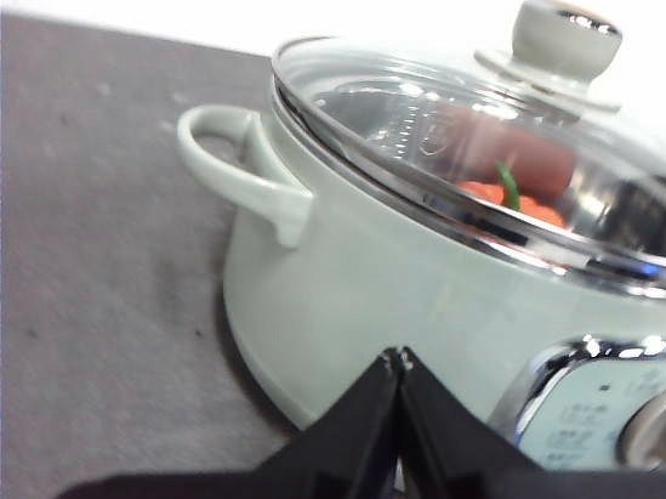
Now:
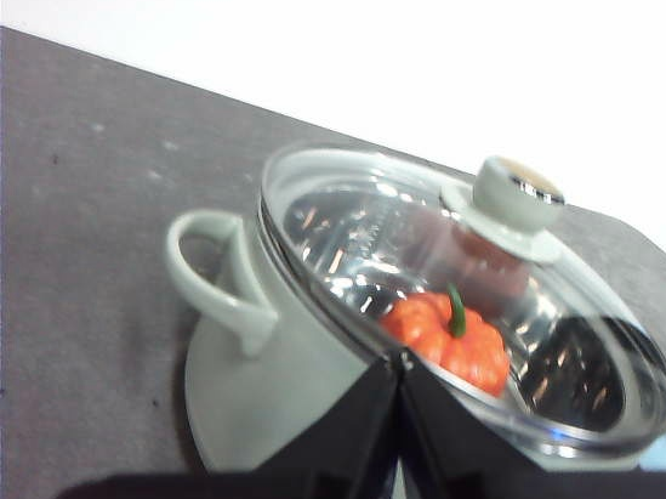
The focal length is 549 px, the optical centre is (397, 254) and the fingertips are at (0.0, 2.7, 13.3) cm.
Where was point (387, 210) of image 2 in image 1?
[414, 112]
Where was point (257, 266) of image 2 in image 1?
[282, 149]
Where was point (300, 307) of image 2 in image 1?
[337, 178]
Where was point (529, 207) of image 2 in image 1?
[583, 41]
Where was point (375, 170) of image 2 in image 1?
[395, 68]
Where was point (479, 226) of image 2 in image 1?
[523, 85]
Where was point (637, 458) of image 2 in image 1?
out of view
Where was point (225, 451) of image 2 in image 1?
[279, 362]
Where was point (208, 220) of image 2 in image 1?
[220, 115]
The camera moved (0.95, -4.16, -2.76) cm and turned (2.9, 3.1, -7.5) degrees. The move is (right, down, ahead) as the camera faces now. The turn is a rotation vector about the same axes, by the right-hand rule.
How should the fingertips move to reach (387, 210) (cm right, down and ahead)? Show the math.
Same point in image 1: (414, 112)
Lens distortion: small
With the camera's turn undone = (414, 112) rotated by (-2.9, -3.1, 7.5) degrees = (401, 143)
Shift in y = 143 - 210 = -67 px
Pixels from centre = 143 - 254 = -111 px
Depth = (focal length * move down - pixels from centre * move ahead) / shift = (549 * (-4.16) - (-111) * (-2.76)) / (-67) = (-2283.84 - 306.36) / (-67) = -2590.2 / (-67) = 38.7 cm
Right of the camera = (x - centre x) * depth / focal length = (387 - 397) * 38.7 / 549 = -0.7 cm
Down from the camera = (y - centre y) * depth / focal length = (210 - 254) * 38.7 / 549 = -3.1 cm
Offset = (right, down, depth) - fingertips = (-0.7, -3.1, 38.7) - (0.0, 2.7, 13.3) = (-0.7, -5.8, 25.4) cm
Between the fingers? no
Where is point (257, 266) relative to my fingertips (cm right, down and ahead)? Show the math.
Same point in image 1: (282, 149)
Lens distortion: small
With the camera's turn undone = (282, 149) rotated by (-2.9, -3.1, 7.5) degrees = (265, 160)
Shift in y = 160 - 266 = -106 px
Pixels from centre = 160 - 254 = -94 px
Depth = (focal length * move down - pixels from centre * move ahead) / shift = (549 * (-4.16) - (-94) * (-2.76)) / (-106) = (-2283.84 - 259.44) / (-106) = -2543.28 / (-106) = 24.0 cm
Right of the camera = (x - centre x) * depth / focal length = (257 - 397) * 24.0 / 549 = -6.1 cm
Down from the camera = (y - centre y) * depth / focal length = (266 - 254) * 24.0 / 549 = 0.5 cm
Offset = (right, down, depth) - fingertips = (-6.1, 0.5, 24.0) - (0.0, 2.7, 13.3) = (-6.1, -2.2, 10.7) cm
Between the fingers? no
